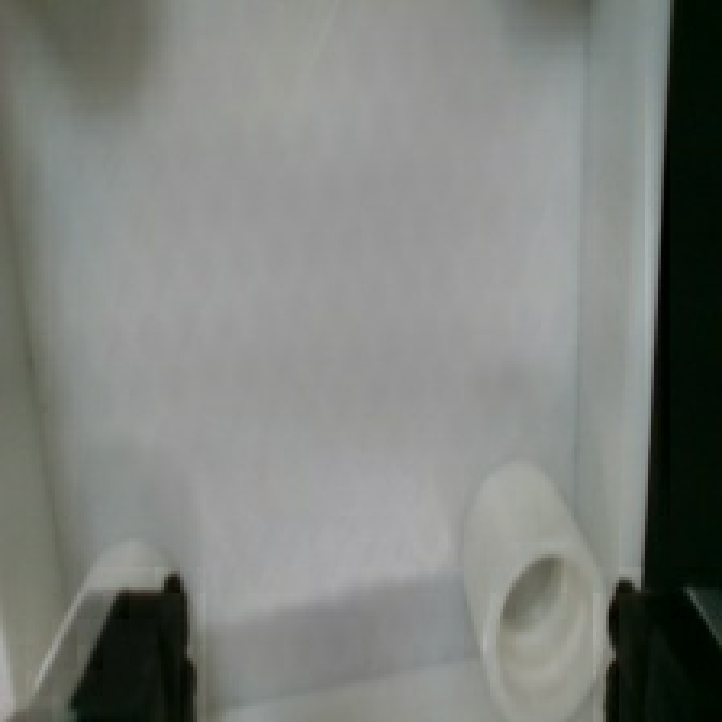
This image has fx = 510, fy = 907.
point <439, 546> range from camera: 0.155 m
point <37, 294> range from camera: 0.133 m
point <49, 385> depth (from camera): 0.137 m
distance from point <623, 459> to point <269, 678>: 0.109 m
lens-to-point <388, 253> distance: 0.140 m
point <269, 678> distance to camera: 0.157 m
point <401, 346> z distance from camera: 0.144 m
